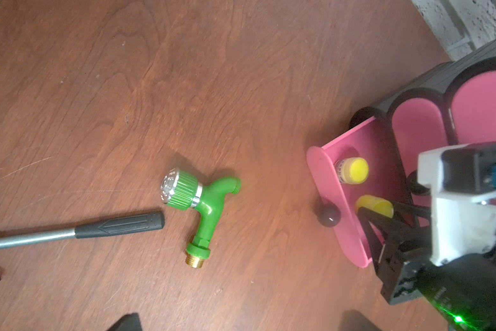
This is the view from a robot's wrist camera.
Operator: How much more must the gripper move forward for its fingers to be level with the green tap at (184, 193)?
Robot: 13.1 centimetres more.
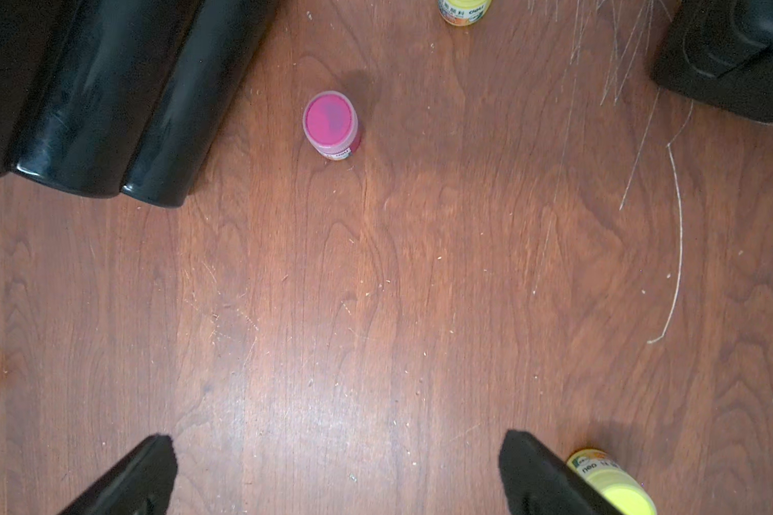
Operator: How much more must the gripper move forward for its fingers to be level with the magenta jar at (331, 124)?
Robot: 16.1 centimetres more.
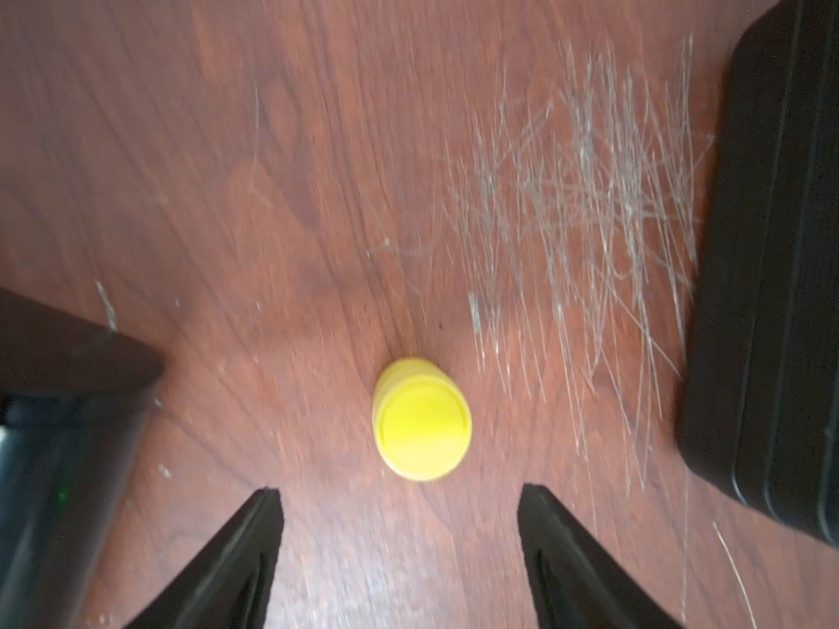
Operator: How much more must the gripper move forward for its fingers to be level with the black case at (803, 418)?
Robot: 2.4 centimetres more.
